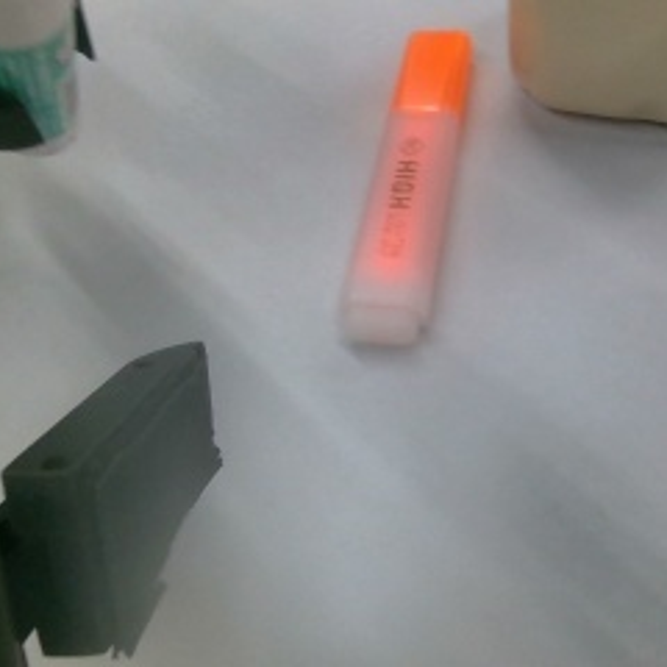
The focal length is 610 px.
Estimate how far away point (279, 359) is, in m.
0.177
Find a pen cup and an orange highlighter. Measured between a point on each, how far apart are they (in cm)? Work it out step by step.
Pen cup: pixel (662, 62), depth ≈ 16.6 cm
Orange highlighter: pixel (390, 284), depth ≈ 16.6 cm
Difference in the image plane ≈ 9.8 cm
Depth difference = 16.6 - 16.6 = 0.0 cm
Distance = sqrt(difference in the image plane^2 + depth difference^2) = sqrt(9.8^2 + 0.0^2) = 9.8 cm
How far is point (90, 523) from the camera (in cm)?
6.2
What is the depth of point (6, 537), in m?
0.062
